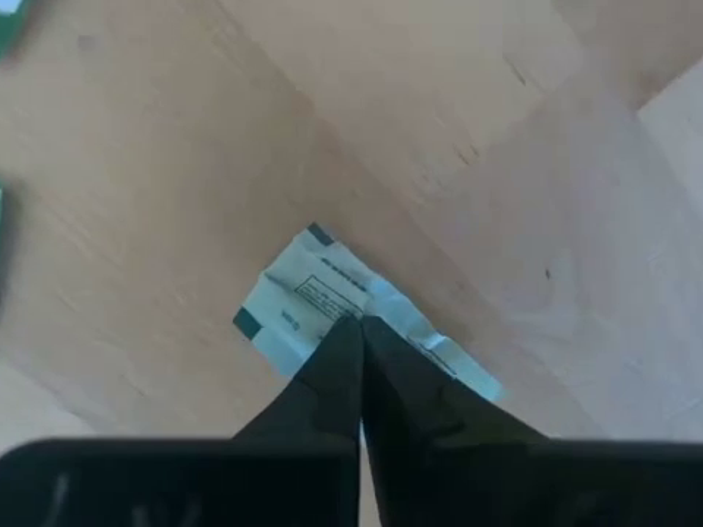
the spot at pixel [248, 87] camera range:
9.5 centimeters
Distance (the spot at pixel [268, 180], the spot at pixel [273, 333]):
3.5 centimeters
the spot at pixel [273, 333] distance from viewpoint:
10.9 centimeters
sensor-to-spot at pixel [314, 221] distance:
10.2 centimeters
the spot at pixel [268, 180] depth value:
10.0 centimeters
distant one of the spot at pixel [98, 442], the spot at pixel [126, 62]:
The spot at pixel [126, 62]
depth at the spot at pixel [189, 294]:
10.6 centimeters
